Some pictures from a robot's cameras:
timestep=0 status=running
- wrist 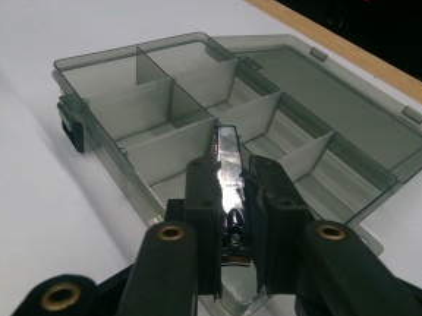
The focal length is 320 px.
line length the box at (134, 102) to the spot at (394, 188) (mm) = 171
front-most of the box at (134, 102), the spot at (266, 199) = spot at (266, 199)
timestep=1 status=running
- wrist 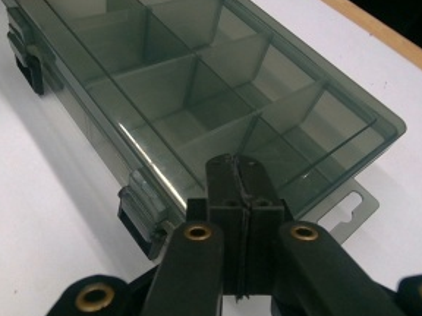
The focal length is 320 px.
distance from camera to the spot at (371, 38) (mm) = 331
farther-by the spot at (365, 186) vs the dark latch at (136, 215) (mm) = 79
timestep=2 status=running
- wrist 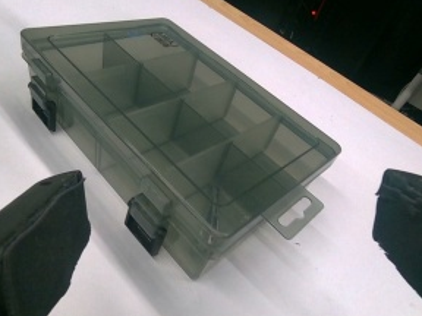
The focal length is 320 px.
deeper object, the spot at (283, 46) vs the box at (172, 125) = spot at (283, 46)
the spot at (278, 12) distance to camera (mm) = 1453
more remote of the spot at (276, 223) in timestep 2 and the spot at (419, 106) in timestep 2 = spot at (419, 106) in timestep 2
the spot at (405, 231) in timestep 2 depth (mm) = 79
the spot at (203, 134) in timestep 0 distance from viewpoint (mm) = 204
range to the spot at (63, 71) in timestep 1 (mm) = 146
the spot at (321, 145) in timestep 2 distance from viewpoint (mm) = 223
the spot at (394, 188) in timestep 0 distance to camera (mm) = 186
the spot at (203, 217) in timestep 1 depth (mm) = 85
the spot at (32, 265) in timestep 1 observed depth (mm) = 129
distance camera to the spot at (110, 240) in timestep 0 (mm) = 177
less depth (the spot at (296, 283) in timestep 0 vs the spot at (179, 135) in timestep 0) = spot at (296, 283) in timestep 0
